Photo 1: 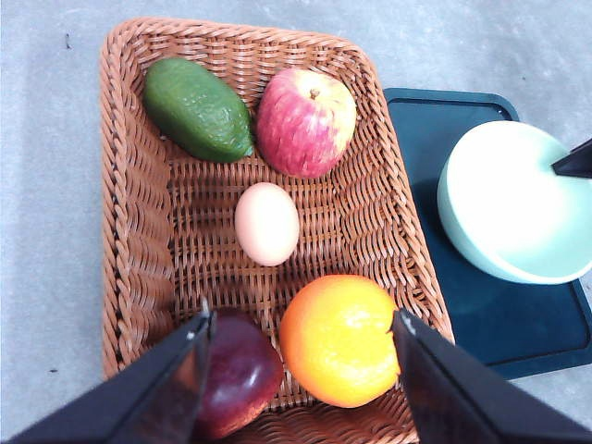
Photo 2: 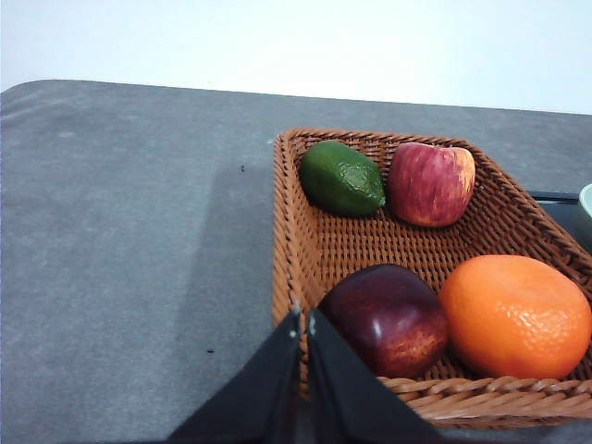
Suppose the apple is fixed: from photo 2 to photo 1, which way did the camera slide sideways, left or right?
Right
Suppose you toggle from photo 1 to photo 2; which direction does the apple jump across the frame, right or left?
Right
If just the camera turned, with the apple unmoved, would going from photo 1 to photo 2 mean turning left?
Yes
